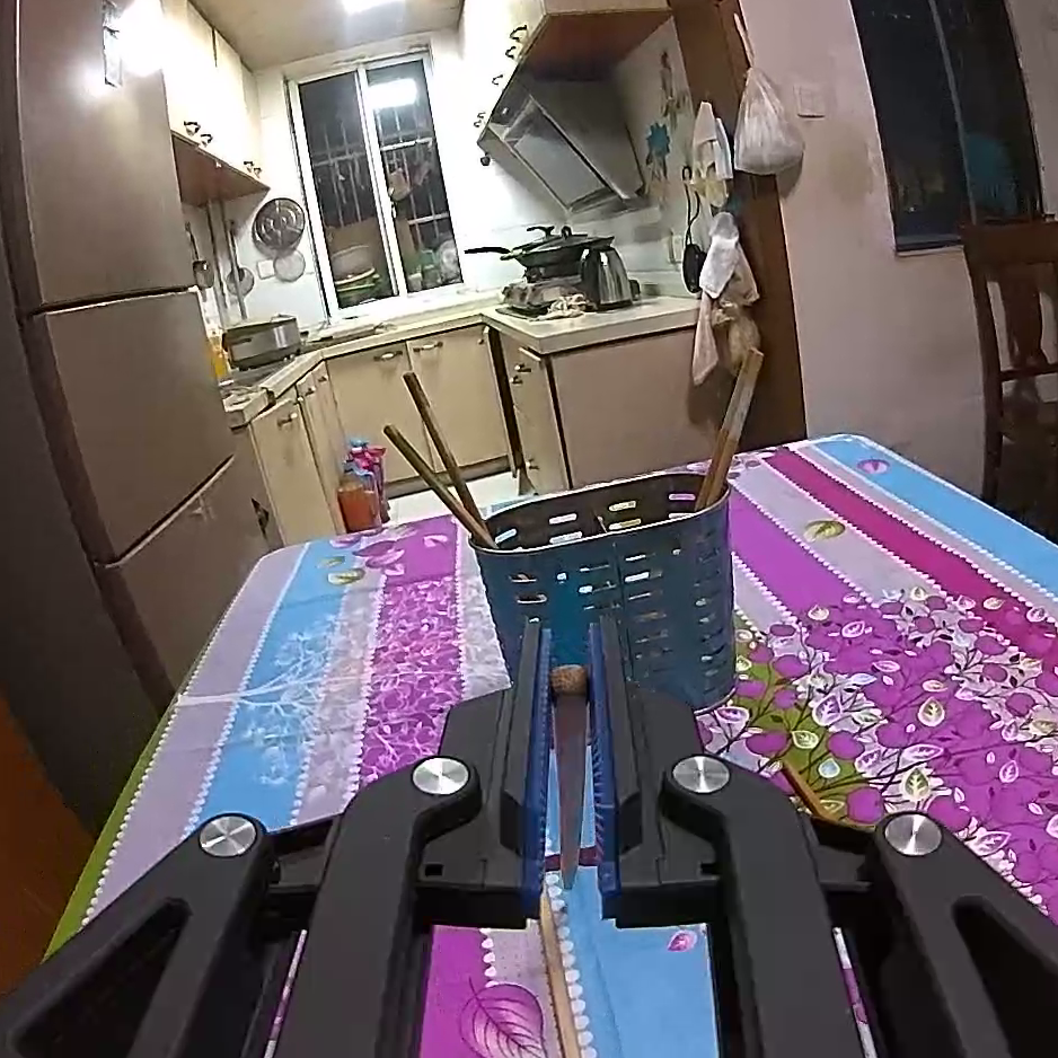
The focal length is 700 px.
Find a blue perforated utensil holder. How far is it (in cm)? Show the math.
Position in the image: (614, 592)
Endpoints: (487, 599), (733, 588)
Apparent span = sqrt((733 - 487)**2 + (599 - 588)**2) = 246 px
Physical span ~ 14.9 cm
Depth = focal length * physical span / apparent span = 700 * 14.9 / 246 = 42.4 cm
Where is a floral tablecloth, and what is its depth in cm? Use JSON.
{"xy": [963, 682], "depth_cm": 38.6}
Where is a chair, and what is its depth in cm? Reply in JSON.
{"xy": [1020, 355], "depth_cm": 177.2}
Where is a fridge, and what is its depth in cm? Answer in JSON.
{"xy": [38, 322], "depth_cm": 70.3}
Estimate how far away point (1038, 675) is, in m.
0.369
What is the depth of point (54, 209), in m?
0.721
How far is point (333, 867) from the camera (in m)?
0.061
